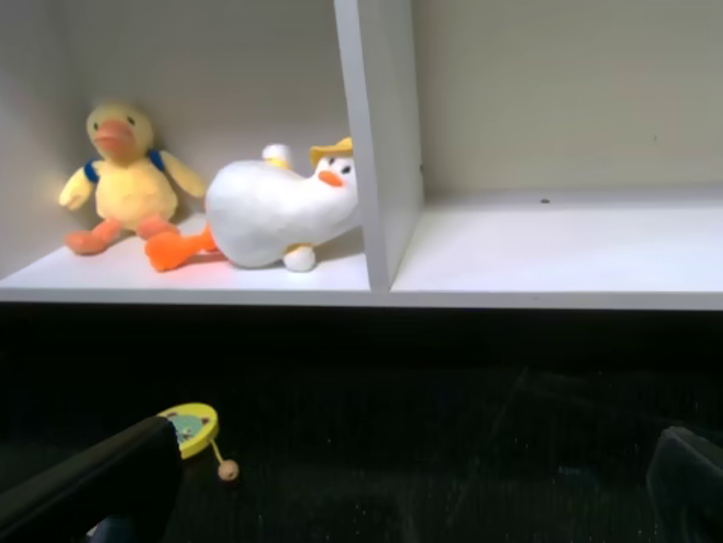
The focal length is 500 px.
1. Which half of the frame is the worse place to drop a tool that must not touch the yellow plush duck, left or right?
left
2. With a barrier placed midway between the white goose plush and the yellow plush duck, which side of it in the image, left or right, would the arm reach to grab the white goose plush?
right
